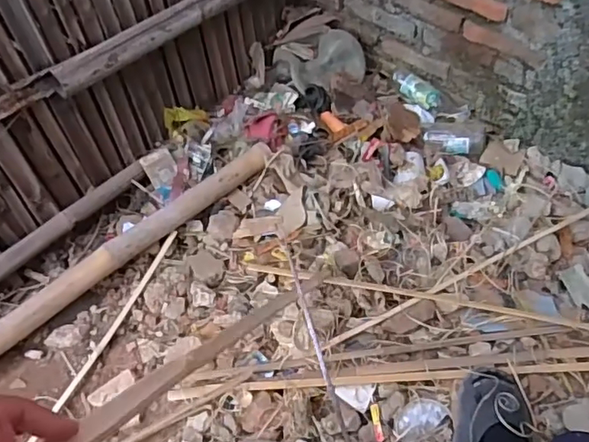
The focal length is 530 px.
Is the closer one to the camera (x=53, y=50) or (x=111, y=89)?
(x=53, y=50)

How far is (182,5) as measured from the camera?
1316 millimetres

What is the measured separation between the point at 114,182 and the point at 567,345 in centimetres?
112.6

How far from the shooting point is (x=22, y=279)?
1282mm

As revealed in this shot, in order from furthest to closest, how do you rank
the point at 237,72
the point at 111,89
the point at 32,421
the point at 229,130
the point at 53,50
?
the point at 237,72 → the point at 229,130 → the point at 111,89 → the point at 53,50 → the point at 32,421

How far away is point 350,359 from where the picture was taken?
1043 millimetres

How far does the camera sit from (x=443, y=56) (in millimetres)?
1450

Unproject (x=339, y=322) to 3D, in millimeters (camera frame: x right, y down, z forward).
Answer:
(97, 219, 1121)

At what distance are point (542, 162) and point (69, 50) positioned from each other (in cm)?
114.5

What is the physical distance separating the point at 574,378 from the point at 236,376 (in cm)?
67.6

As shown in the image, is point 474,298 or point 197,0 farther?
point 197,0

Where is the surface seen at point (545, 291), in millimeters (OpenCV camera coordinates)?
(550, 156, 1137)

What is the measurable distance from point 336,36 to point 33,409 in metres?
1.449

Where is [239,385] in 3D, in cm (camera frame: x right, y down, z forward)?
(-10.5, 32.3, 101.9)

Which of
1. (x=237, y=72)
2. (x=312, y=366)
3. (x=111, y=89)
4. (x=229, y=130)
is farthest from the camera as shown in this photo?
(x=237, y=72)

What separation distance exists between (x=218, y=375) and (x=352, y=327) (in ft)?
0.969

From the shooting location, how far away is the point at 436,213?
128.7cm

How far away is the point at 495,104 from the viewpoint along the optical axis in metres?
1.426

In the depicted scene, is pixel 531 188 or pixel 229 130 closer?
pixel 531 188

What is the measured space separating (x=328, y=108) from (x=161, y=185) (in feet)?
1.622

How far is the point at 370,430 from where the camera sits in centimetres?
96.8

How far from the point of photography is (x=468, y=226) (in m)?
1.258

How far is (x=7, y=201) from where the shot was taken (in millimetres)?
1191
